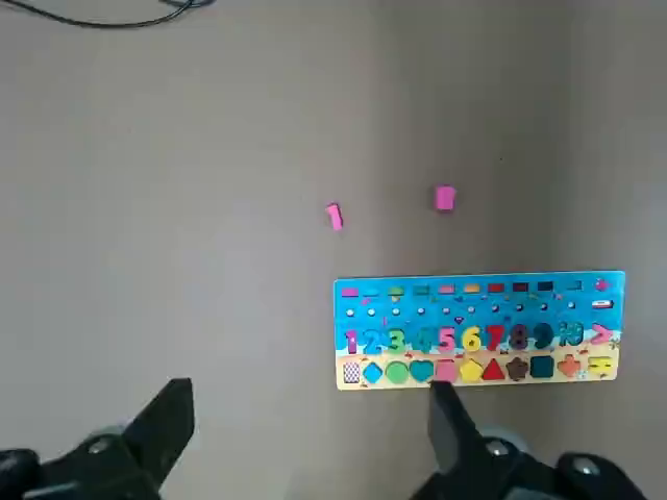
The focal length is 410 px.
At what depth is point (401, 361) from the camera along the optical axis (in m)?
0.64

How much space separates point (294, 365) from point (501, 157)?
44.8cm

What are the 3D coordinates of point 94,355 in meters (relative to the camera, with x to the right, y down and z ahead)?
(-0.384, 0.159, 0.639)

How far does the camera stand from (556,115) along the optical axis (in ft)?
1.93

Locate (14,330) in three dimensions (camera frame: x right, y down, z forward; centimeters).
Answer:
(-50.7, 11.8, 63.2)

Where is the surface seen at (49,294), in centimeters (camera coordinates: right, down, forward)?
(-44.6, 6.0, 62.5)

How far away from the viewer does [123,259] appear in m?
0.62

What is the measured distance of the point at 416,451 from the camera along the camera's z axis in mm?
665

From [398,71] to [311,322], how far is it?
0.40m

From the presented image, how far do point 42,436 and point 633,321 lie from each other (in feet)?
3.19

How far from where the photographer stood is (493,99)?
1.917 ft

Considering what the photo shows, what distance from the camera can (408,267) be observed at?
0.62m

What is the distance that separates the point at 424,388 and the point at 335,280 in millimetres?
227

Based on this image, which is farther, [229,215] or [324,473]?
[324,473]

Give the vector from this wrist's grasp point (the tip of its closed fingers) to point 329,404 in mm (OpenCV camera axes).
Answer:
(-1, 190, 496)

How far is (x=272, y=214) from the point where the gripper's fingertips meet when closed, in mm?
474

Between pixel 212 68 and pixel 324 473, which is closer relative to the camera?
pixel 212 68

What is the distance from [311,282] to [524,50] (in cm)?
45.9

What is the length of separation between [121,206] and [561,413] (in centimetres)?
76.9

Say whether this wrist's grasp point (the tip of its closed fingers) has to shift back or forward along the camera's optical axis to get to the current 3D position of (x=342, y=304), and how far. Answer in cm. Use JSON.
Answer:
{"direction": "forward", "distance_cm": 47.0}

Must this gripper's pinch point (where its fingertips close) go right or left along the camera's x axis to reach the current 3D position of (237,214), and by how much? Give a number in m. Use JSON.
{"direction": "left", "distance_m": 0.139}

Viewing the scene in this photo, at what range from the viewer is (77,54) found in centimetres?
57.4

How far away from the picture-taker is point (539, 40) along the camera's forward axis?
573 millimetres

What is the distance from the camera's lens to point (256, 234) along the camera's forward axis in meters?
0.61

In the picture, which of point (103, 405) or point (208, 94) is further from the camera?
point (103, 405)
